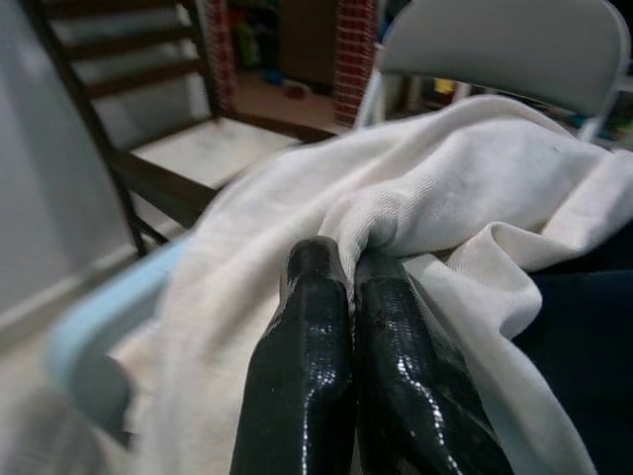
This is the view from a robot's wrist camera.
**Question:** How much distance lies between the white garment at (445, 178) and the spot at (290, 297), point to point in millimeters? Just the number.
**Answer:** 59

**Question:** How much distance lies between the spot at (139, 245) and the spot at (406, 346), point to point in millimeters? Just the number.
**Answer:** 1104

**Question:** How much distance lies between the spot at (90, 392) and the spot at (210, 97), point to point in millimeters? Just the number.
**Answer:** 913

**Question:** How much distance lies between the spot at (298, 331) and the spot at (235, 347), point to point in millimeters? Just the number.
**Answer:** 42

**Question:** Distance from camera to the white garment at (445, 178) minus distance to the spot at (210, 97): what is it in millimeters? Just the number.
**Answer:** -927

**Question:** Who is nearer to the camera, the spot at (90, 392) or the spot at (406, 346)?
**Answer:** spot at (406, 346)

